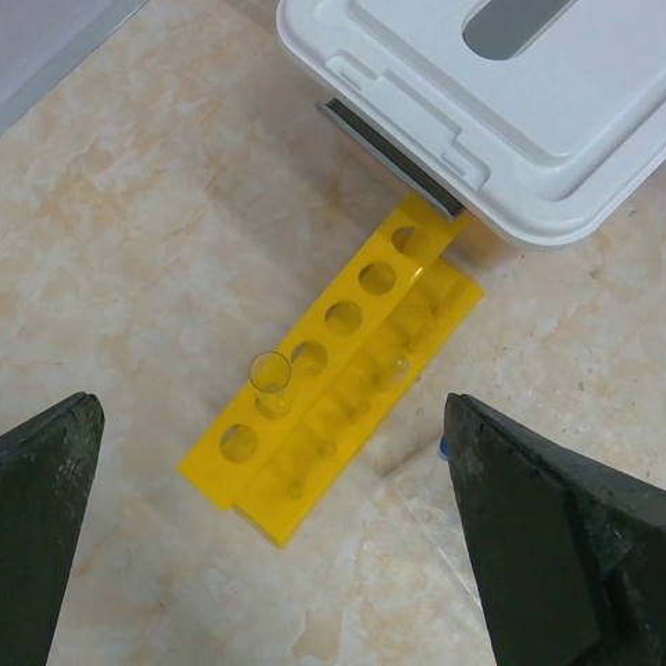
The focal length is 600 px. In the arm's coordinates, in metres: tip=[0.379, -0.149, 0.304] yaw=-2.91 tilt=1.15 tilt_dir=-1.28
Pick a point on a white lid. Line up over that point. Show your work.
White lid: pixel (539, 131)
Where the gripper would land: (321, 471)
Gap right in the picture: about 0.120 m
Gap up in the picture: about 0.160 m
Picture right, in the arm's axes = (cos(yaw), sin(yaw)) = (cos(-2.91), sin(-2.91)) = (-0.973, -0.230)
Picture up, in the arm's axes = (-sin(yaw), cos(yaw)) = (0.230, -0.973)
Move = gap right * picture right + gap up * picture up = 0.120 * (-0.973, -0.230) + 0.160 * (0.230, -0.973) = (-0.080, -0.183) m
New position = tip + move = (0.379, -0.149) + (-0.080, -0.183) = (0.299, -0.332) m
Length of the move = sqrt((-0.080)^2 + (-0.183)^2) = 0.200 m
Already lined up (within 0.02 m)? 0.200 >= 0.02, so no
